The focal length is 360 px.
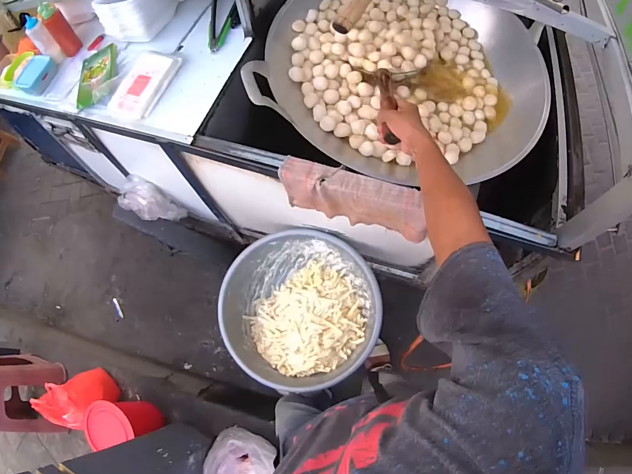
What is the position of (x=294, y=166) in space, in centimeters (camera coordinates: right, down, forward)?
(-3.9, -13.0, 65.3)

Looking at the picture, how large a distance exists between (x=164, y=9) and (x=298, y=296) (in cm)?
89.7

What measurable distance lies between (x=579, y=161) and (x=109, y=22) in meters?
1.204

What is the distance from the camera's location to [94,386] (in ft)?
3.414

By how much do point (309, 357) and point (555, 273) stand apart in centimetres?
103.0

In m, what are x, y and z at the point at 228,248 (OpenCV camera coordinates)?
(-0.298, 0.042, 1.201)

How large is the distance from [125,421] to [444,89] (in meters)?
1.436

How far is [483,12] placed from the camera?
77.2 centimetres

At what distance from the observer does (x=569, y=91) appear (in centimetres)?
68.0

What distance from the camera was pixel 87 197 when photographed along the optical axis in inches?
72.93

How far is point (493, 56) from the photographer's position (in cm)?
79.4

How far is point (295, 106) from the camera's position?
75.3 centimetres

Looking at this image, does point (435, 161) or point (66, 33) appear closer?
point (435, 161)

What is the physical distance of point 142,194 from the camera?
1.037 metres

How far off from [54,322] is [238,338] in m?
1.523

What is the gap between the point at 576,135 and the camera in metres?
0.636

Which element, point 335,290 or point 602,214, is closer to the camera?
point 602,214

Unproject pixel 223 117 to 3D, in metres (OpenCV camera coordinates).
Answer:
(-0.215, -0.276, 0.783)

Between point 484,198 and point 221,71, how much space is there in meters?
0.924

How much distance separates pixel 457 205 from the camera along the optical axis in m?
0.425
